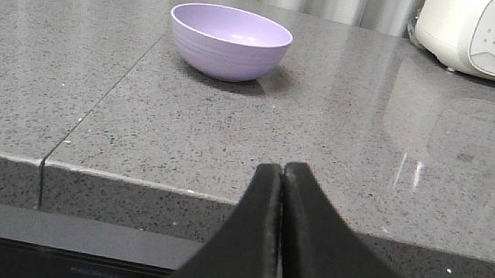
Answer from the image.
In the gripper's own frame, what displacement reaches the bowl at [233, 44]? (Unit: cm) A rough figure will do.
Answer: 5 centimetres left, 5 centimetres down, 33 centimetres forward
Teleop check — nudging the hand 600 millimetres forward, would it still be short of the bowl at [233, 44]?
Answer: No
